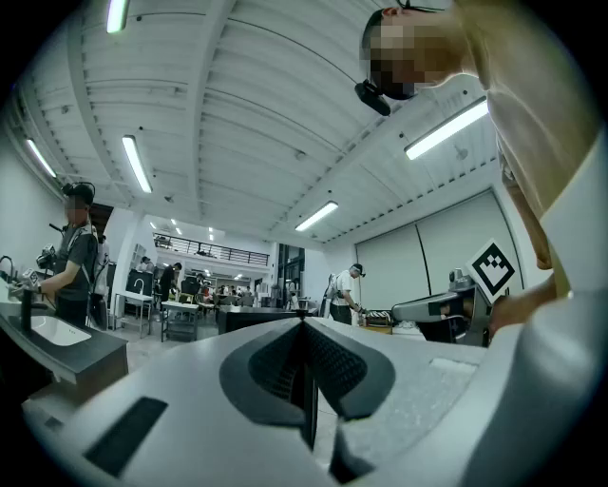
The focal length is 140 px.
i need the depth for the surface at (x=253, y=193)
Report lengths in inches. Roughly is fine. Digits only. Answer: 105
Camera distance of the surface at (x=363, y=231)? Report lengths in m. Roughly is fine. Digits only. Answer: 3.74
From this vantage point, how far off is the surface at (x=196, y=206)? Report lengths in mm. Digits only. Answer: 2626
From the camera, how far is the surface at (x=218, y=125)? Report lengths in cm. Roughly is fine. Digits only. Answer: 134
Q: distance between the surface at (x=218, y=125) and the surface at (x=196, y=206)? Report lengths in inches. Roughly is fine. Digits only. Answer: 76
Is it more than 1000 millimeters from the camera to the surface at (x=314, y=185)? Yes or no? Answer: Yes.
